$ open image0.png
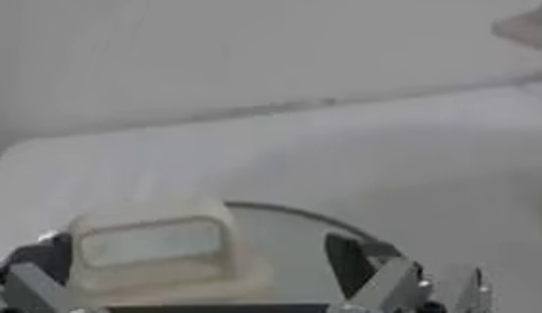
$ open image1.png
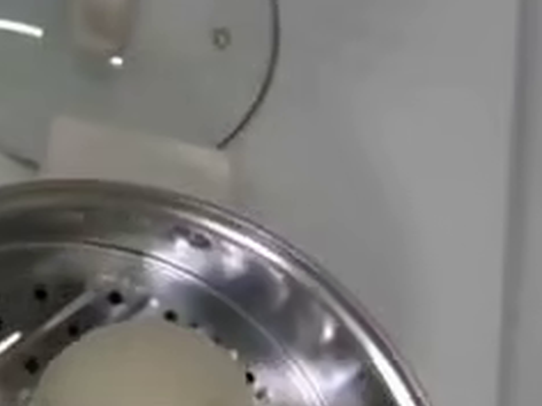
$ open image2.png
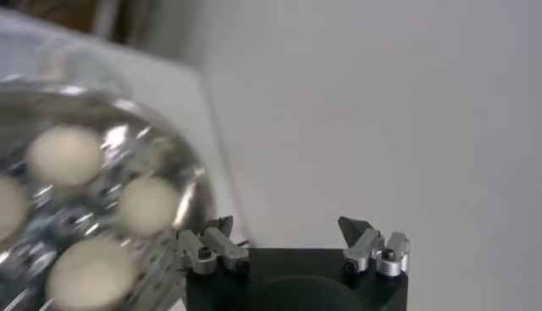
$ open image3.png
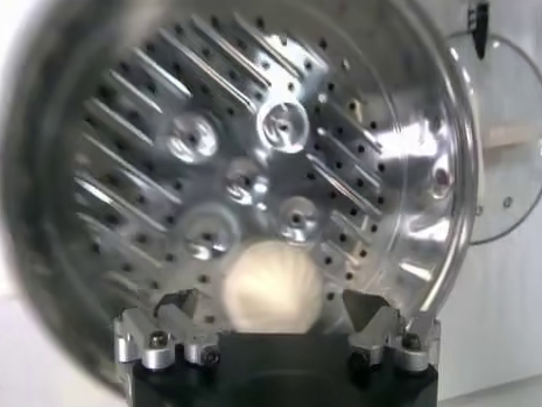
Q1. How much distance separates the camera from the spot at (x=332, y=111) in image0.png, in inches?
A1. I'd estimate 26.1 in.

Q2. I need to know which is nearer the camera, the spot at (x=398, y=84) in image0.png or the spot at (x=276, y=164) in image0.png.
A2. The spot at (x=276, y=164) in image0.png is nearer the lens.

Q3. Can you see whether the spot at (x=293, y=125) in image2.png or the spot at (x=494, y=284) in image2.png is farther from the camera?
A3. The spot at (x=293, y=125) in image2.png is deeper.

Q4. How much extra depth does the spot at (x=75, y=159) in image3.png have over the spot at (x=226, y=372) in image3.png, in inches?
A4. By about 4.1 in.

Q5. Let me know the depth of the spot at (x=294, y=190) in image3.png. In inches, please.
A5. It's about 12.0 in away.

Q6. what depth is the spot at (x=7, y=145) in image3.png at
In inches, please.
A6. The camera is 7.3 in from the spot at (x=7, y=145) in image3.png.

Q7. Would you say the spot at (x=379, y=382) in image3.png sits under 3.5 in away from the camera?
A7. no

